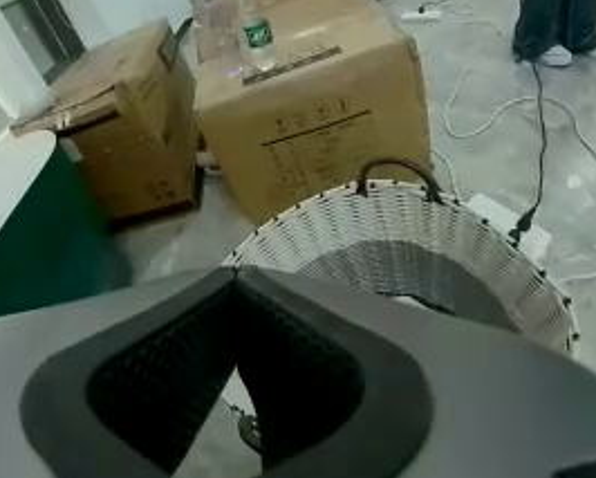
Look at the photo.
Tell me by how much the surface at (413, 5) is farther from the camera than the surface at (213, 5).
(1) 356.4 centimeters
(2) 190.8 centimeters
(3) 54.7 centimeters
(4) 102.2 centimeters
4

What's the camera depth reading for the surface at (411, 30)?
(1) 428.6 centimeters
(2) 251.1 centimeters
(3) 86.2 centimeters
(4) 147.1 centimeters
4

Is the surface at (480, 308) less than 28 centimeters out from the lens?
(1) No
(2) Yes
1

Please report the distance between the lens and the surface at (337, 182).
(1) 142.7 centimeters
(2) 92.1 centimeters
2

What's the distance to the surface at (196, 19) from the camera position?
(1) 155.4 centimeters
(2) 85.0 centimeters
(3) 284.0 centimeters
2

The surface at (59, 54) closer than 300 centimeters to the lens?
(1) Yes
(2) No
1

